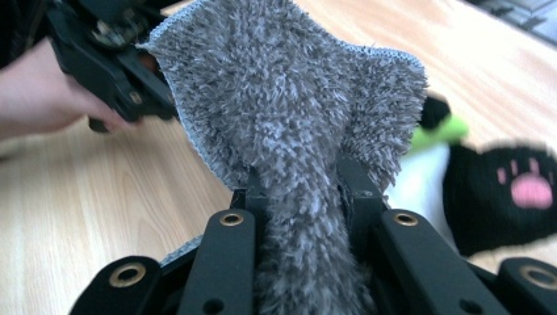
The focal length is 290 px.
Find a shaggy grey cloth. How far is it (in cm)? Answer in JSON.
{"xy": [289, 92], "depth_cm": 9.6}
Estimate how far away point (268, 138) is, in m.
0.09
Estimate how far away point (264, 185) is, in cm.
8.2
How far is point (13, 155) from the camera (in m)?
0.31
